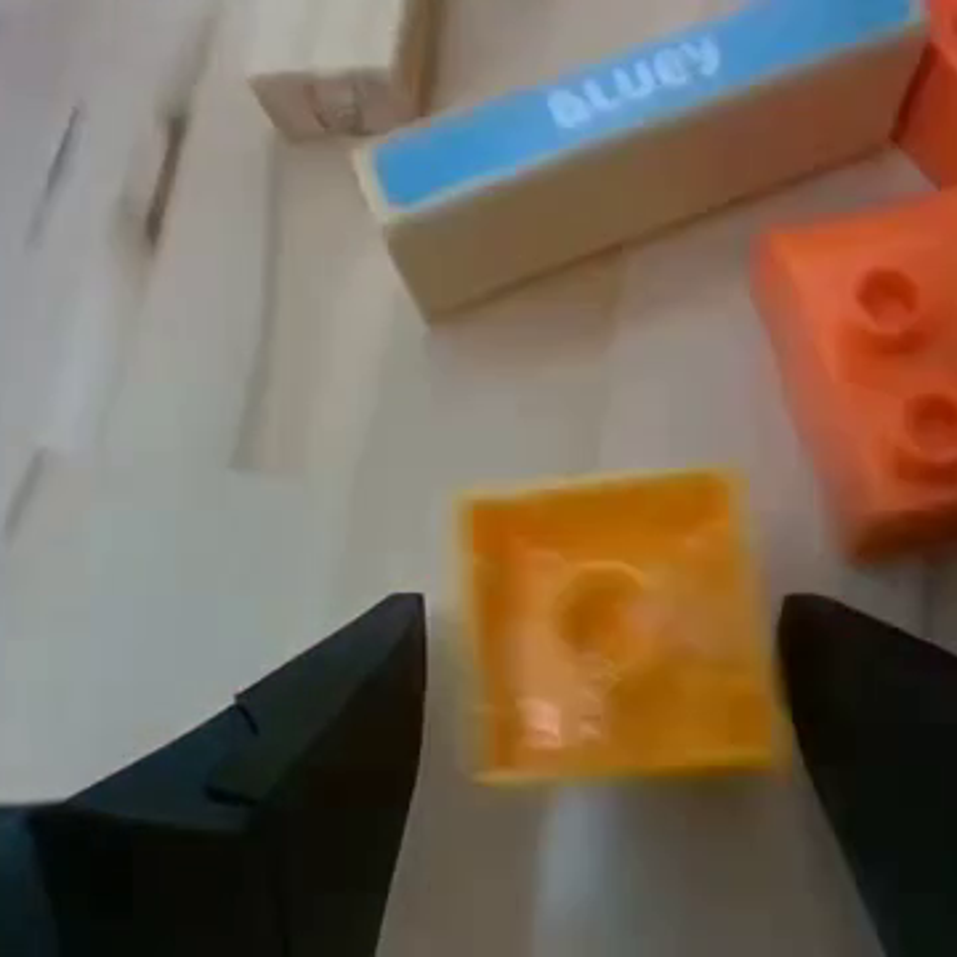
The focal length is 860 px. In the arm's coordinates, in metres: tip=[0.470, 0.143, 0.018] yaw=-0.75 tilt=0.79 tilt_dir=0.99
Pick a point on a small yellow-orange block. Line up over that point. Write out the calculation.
Small yellow-orange block: at (612, 620)
Where the gripper would land: (603, 635)
Offset right in the picture ~ 0.003 m
Offset up in the picture ~ -0.003 m
Picture right, in the arm's axes = (cos(yaw), sin(yaw)) = (cos(-0.75), sin(-0.75)) = (0.732, -0.682)
Picture up, in the arm's axes = (-sin(yaw), cos(yaw)) = (0.682, 0.732)
Move = offset right * picture right + offset up * picture up = 0.003 * (0.732, -0.682) + (-0.003) * (0.682, 0.732) = (0.000, -0.004) m
Goal = tip + move = (0.470, 0.143) + (0.000, -0.004) = (0.470, 0.139) m
Length of the move = sqrt(0.000**2 + (-0.004)**2) = 0.004 m
Already lined up (within 0.02 m)? 0.004 < 0.02, so yes
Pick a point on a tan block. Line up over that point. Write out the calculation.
Tan block: at (636, 139)
Where the gripper would land: (603, 635)
Offset right in the picture ~ 0.009 m
Offset up in the picture ~ 0.058 m
Picture right, in the arm's axes = (cos(yaw), sin(yaw)) = (cos(-0.75), sin(-0.75)) = (0.732, -0.682)
Picture up, in the arm's axes = (-sin(yaw), cos(yaw)) = (0.682, 0.732)
Move = offset right * picture right + offset up * picture up = 0.009 * (0.732, -0.682) + 0.058 * (0.682, 0.732) = (0.046, 0.036) m
Goal = tip + move = (0.470, 0.143) + (0.046, 0.036) = (0.516, 0.179) m
Length of the move = sqrt(0.046**2 + 0.036**2) = 0.058 m
Already lined up (within 0.02 m)? 0.058 >= 0.02, so no
